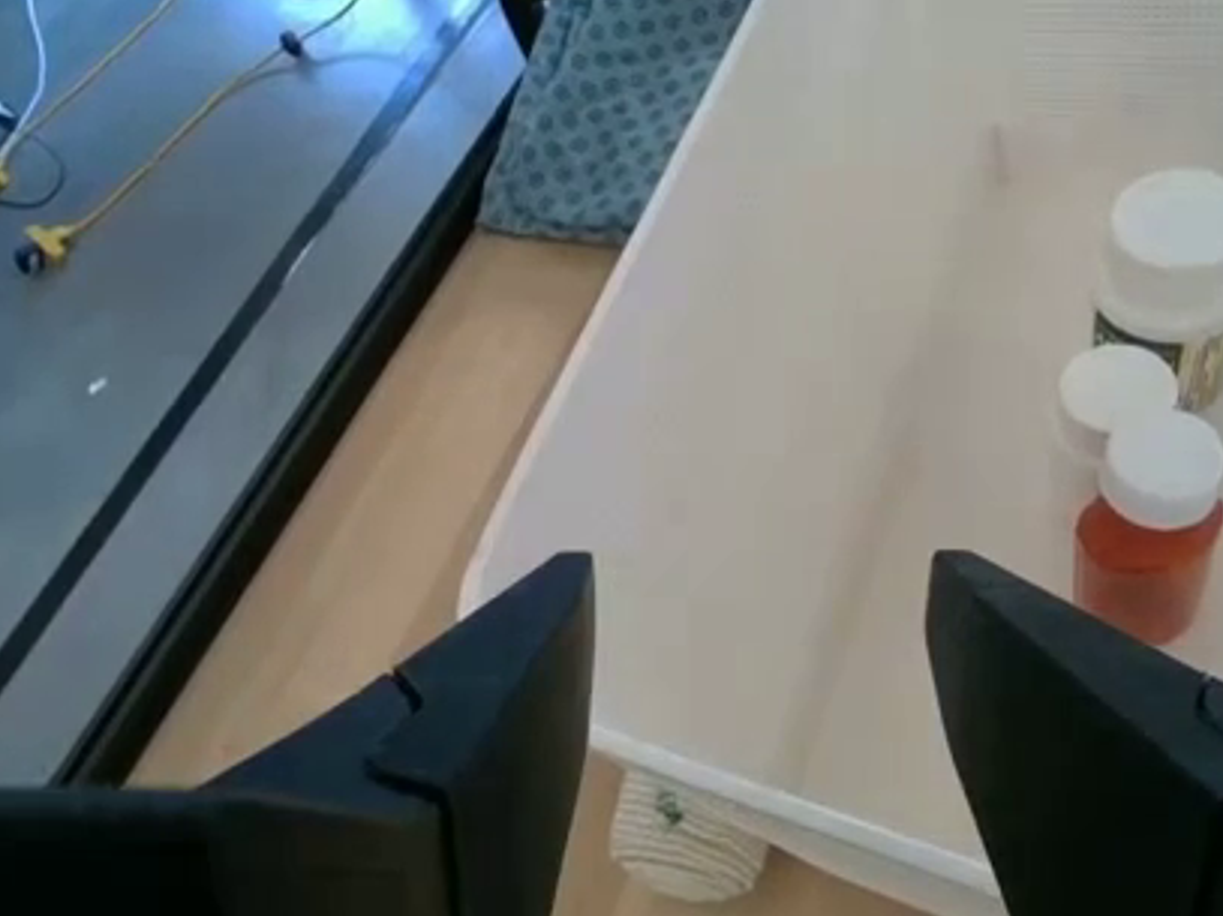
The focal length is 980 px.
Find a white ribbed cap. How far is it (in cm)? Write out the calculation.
Location: (1164, 467)
Edge pixels: (1149, 528), (1178, 411)
Apparent span = √((1178 - 1149)² + (528 - 411)²) = 121 px
Real span ≈ 3.4 cm
Depth = focal length × real span / apparent span = 980 × 3.4 / 121 = 27.5 cm
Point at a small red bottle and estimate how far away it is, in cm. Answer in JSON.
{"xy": [1152, 524], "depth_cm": 27.5}
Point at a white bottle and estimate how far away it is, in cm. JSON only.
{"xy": [1176, 256], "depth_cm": 31.2}
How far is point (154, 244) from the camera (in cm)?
234.5
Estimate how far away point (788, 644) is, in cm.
34.0
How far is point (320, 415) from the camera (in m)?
0.508
